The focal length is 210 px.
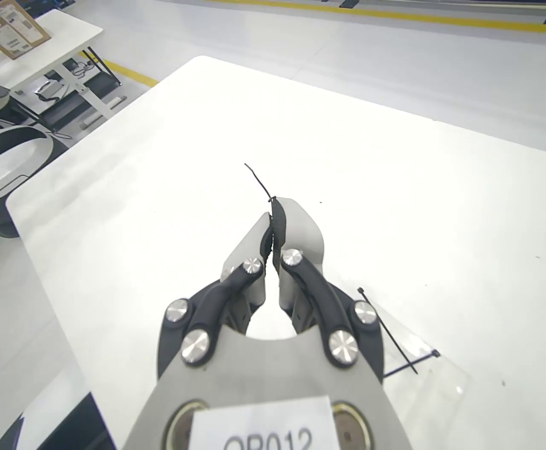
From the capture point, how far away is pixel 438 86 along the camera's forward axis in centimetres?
116.2

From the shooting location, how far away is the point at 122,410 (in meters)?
0.207

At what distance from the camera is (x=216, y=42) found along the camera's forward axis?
1820mm

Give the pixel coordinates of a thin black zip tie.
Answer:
(258, 180)

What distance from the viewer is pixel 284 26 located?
170.9cm

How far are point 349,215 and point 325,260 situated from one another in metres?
0.071

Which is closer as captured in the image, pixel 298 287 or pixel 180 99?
pixel 298 287

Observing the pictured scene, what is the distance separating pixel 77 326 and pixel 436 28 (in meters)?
2.299

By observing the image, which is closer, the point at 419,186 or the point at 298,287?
the point at 298,287

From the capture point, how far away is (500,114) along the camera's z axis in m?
1.020

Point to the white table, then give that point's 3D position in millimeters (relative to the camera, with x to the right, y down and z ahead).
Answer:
(384,169), at (161, -66, 286)

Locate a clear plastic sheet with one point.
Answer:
[431,374]

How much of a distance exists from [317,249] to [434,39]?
2.020 m

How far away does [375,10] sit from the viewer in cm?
156.4

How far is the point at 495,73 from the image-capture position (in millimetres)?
1125

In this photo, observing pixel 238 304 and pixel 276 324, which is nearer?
pixel 238 304

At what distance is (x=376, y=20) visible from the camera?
150.9 centimetres

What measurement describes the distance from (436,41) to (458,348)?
6.378 feet

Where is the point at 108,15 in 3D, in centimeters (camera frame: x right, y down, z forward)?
(-234.8, -276.0, 261.5)

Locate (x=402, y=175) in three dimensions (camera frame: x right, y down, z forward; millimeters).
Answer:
(182, -56, 277)
